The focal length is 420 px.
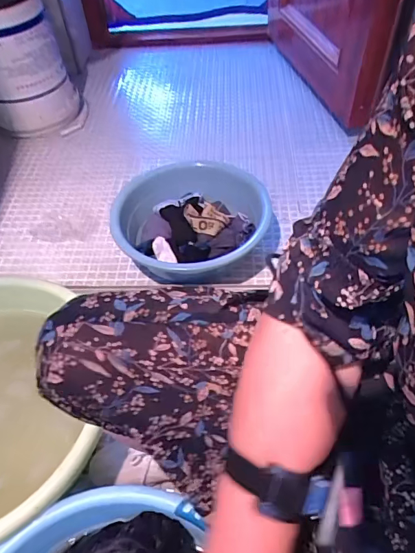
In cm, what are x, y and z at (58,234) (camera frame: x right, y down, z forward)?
(-38.4, -10.9, 108.3)

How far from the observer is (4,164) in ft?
4.11

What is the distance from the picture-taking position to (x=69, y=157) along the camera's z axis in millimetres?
1305

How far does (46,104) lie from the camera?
4.362ft

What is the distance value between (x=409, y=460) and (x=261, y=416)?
0.11 meters

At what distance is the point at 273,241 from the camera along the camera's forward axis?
3.370 feet

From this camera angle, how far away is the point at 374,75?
1119 millimetres

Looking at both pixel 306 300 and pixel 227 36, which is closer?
pixel 306 300

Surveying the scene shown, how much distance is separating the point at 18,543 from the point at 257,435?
40.1 centimetres

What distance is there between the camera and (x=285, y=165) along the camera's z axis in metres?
1.21

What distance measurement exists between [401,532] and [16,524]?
0.46 metres

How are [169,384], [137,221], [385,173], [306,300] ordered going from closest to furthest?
[385,173] → [306,300] → [169,384] → [137,221]

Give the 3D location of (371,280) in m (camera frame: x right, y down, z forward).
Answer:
(0.102, 0.002, 0.262)

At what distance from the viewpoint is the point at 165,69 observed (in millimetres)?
1575

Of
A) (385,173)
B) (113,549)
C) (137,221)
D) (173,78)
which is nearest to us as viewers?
(385,173)

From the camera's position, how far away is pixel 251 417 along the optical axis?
314mm

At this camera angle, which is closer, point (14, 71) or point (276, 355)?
point (276, 355)

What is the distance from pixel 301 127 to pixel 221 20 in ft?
2.58

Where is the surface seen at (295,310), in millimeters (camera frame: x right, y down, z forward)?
(63, 25, 303)

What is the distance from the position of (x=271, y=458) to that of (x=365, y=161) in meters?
0.21

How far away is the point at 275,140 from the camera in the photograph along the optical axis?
1188 millimetres

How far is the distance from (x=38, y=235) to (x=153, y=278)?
349 mm

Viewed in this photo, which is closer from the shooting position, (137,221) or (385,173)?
(385,173)
